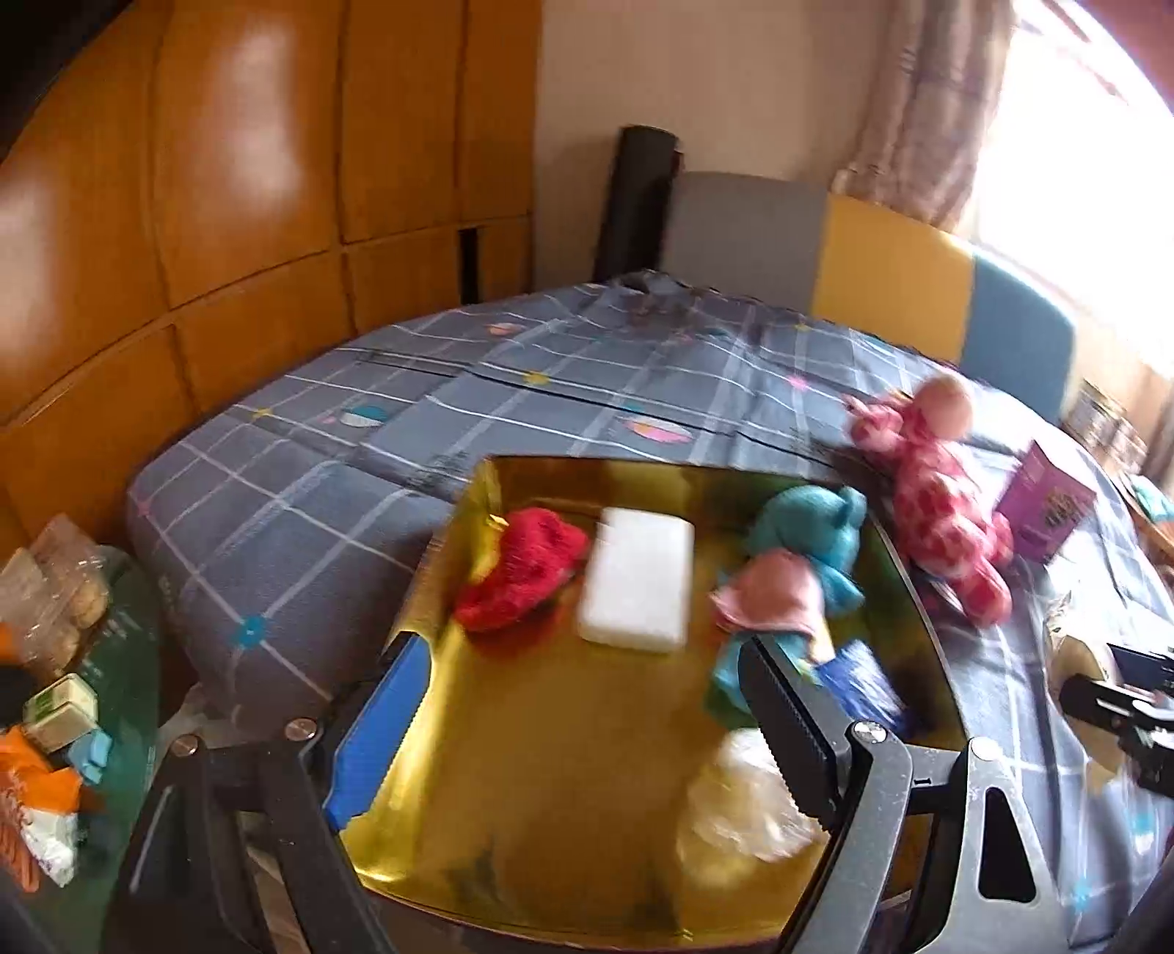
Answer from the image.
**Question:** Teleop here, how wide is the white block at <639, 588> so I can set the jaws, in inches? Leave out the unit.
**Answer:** 2.4

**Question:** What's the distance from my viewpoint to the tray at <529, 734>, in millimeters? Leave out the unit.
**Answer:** 202

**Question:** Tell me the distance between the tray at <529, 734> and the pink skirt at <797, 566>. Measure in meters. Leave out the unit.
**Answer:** 0.171

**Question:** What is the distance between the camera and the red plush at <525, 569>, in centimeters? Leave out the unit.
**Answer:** 24.8

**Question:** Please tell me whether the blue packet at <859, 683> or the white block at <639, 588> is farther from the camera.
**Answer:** white block

